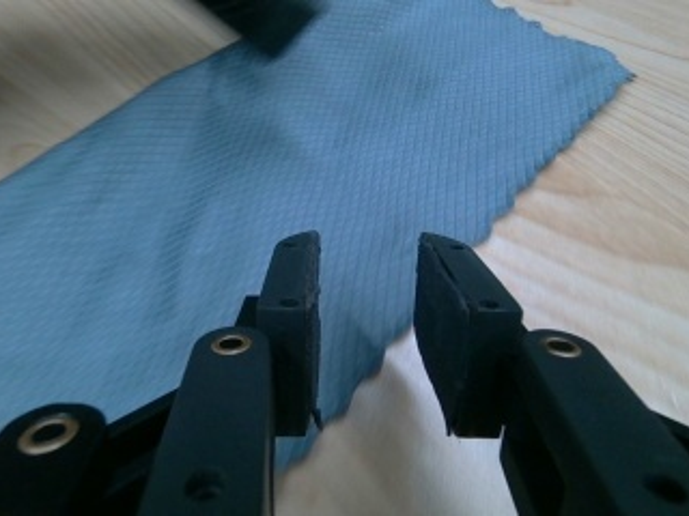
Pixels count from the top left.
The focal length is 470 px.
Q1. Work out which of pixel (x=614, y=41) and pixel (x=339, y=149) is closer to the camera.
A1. pixel (x=339, y=149)

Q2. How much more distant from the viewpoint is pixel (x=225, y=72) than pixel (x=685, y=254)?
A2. 3.0 centimetres

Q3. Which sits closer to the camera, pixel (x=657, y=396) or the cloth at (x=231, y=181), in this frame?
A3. pixel (x=657, y=396)

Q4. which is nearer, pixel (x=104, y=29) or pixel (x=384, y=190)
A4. pixel (x=384, y=190)

